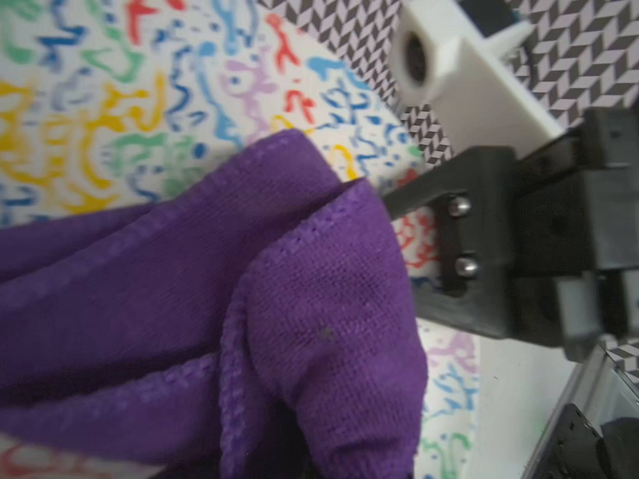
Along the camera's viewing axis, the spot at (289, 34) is 11.6 centimeters out.
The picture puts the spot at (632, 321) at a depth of 7.2 centimeters.
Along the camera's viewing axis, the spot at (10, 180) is 8.2 centimeters out.
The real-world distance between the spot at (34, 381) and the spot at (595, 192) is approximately 15.8 centimeters.
